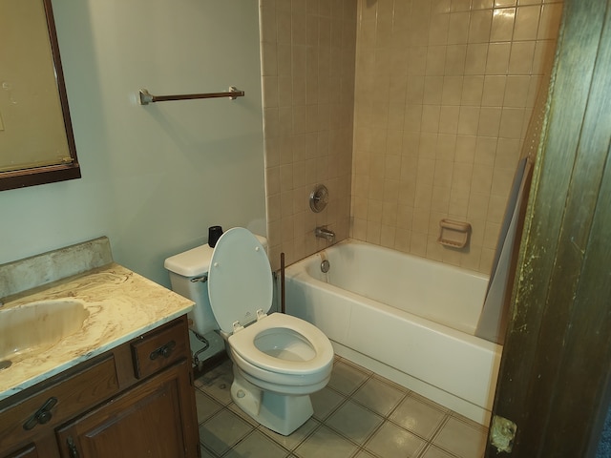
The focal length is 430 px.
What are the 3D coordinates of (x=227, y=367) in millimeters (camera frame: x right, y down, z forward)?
(-439, 783, 2412)

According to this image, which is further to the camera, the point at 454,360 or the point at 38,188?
the point at 454,360

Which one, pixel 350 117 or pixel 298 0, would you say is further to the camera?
pixel 350 117

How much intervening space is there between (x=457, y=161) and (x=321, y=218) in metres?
0.90

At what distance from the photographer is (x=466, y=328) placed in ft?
8.60

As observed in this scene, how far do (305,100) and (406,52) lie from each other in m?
0.67

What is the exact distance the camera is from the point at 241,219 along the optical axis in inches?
90.0

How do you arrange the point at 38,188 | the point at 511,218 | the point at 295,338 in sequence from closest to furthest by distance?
the point at 38,188
the point at 511,218
the point at 295,338

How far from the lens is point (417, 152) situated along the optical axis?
2.63 metres

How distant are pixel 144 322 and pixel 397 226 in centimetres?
192

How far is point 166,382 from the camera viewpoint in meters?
1.44

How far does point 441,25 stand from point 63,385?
7.90 ft

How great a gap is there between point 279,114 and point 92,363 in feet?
5.10

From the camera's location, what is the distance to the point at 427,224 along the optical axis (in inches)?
107

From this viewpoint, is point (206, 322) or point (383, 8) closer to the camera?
point (206, 322)

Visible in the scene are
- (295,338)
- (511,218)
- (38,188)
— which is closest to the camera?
(38,188)

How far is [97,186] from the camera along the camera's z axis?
167 cm

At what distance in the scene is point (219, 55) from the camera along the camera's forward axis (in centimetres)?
196

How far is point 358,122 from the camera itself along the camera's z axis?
2.84m

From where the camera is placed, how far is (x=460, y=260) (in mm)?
2643

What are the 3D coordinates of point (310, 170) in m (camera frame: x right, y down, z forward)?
(0.03, -0.36, 2.61)

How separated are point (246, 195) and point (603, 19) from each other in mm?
1971

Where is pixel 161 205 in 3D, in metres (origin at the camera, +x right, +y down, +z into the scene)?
(-0.64, -0.10, 1.90)
